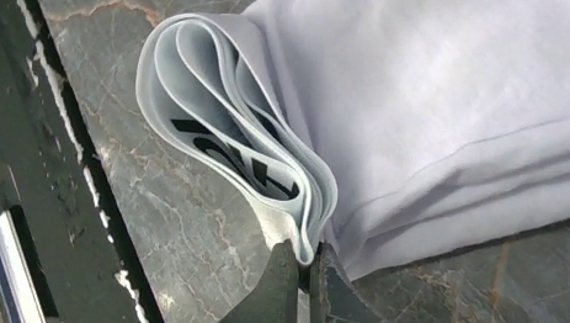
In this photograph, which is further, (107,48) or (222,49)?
(107,48)

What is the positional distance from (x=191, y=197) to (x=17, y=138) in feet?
0.321

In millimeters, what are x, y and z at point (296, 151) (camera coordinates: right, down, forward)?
(3, -3, 138)

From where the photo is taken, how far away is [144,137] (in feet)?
0.680

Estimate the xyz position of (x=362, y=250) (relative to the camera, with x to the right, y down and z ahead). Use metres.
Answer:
(0.022, 0.025, 0.149)

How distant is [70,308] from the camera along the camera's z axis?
8.33 inches

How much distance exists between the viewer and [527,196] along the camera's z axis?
0.132 m

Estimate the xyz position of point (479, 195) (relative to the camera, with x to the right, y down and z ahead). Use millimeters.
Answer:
(49, 9, 132)

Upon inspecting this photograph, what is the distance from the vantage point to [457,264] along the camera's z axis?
14.8cm

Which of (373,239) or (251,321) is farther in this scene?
(373,239)

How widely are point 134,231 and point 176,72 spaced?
0.081 m

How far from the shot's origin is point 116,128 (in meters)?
0.215

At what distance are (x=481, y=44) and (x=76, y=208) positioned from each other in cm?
16.6

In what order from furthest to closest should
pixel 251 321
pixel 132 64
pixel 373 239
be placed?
1. pixel 132 64
2. pixel 373 239
3. pixel 251 321

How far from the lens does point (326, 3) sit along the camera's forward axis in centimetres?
15.2

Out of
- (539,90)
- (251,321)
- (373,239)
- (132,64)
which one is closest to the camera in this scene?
(251,321)

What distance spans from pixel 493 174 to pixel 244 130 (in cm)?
6.4

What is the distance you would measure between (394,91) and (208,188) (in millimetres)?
81

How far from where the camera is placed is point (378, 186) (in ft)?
0.451

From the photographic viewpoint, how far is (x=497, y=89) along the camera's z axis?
12.7 cm

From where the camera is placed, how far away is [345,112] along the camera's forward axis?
0.471 ft

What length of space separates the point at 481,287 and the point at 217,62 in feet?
0.312

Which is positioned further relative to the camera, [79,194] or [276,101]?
[79,194]
